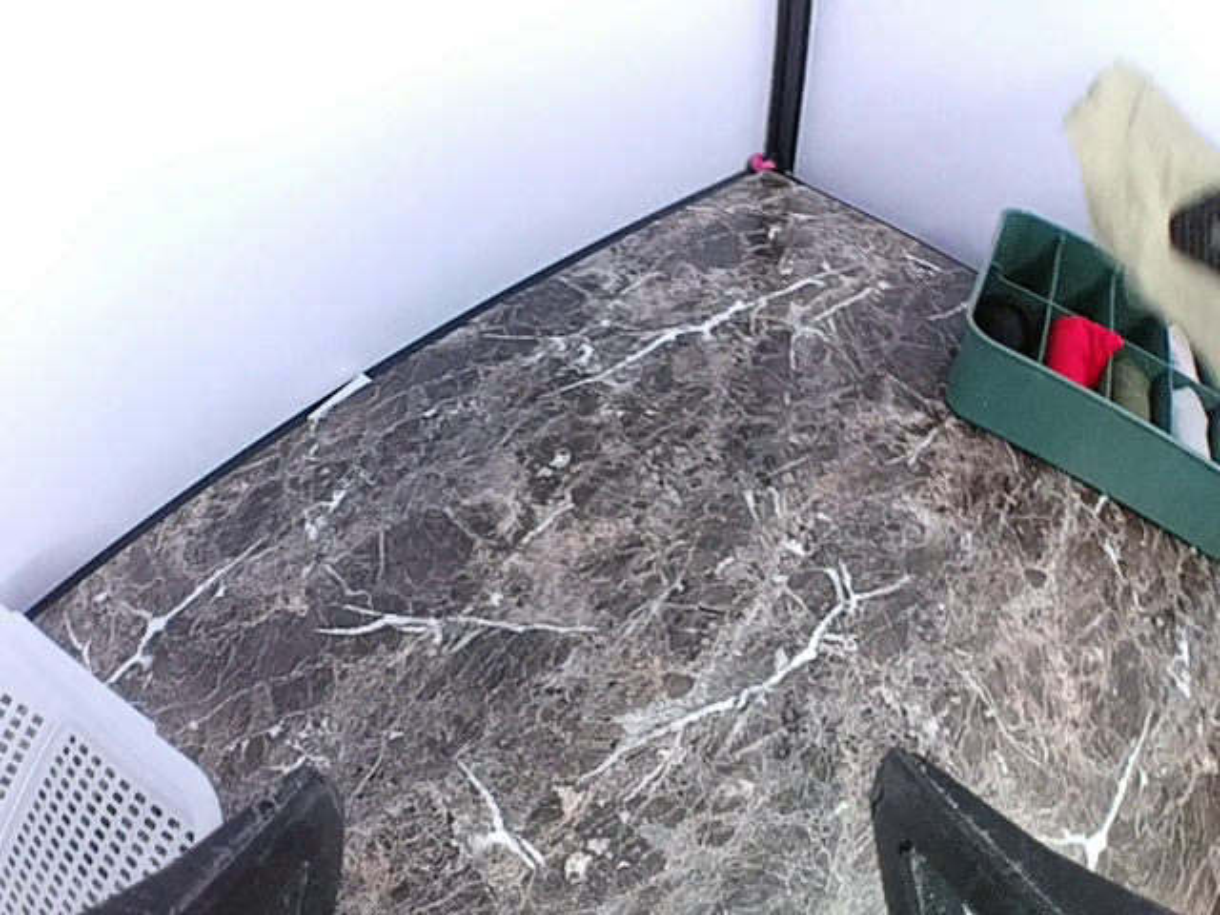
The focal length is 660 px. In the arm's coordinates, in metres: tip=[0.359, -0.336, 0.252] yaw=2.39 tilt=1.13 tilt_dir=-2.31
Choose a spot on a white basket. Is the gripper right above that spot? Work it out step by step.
White basket: at (103, 801)
Spot straight below the gripper: (621, 888)
Offset right in the picture ≈ -0.314 m
Offset up in the picture ≈ 0.009 m
Picture right, in the arm's axes = (cos(yaw), sin(yaw)) = (cos(2.39), sin(2.39)) = (-0.731, 0.683)
Picture up, in the arm's axes = (-sin(yaw), cos(yaw)) = (-0.683, -0.731)
Move = offset right × picture right + offset up × picture up = -0.314 × (-0.731, 0.683) + 0.009 × (-0.683, -0.731) = (0.223, -0.221) m
Goal = tip + move = (0.359, -0.336) + (0.223, -0.221) = (0.582, -0.557) m
Distance to move = √(0.223² + (-0.221)²) = 0.314 m
Lined up (within 0.02 m)? 0.314 ≥ 0.02, so no
